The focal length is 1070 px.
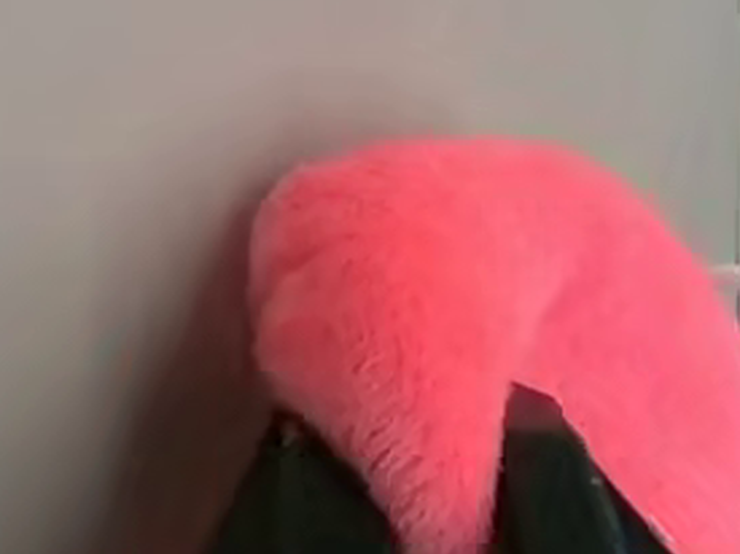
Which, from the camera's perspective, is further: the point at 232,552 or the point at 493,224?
the point at 493,224

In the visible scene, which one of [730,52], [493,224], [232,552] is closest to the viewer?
[232,552]

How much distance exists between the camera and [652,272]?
0.378 ft

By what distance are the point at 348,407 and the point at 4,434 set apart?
25 millimetres

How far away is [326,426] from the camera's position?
0.074m

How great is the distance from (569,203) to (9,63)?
0.057 metres

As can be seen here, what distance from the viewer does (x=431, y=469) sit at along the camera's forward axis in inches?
2.74

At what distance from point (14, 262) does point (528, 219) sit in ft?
0.158

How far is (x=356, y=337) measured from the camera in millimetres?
77

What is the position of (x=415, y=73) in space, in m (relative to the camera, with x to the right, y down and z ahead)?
(0.005, -0.024, 0.130)

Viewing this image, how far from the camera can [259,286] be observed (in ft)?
0.291

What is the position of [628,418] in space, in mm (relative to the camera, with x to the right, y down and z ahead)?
(26, 14, 108)

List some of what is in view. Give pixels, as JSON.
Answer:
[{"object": "pink fur", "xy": [520, 302]}]

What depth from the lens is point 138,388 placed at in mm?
87

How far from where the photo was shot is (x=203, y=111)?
9.2cm

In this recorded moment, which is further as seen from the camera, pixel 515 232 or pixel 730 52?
pixel 730 52

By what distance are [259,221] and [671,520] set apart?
0.052m

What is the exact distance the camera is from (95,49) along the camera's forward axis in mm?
81
